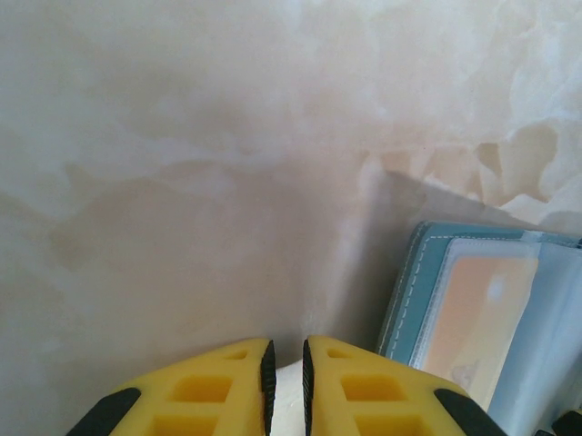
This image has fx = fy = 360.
The arm's lateral step to align the jaws with the wallet located at (409, 301) is 0.030 m to the right.
In the wrist camera image, the vertical offset of the wallet located at (409, 301) from the gripper's pointing line is 0.015 m up.
The z-distance from the camera to the wallet located at (409, 301) is 0.089 m.
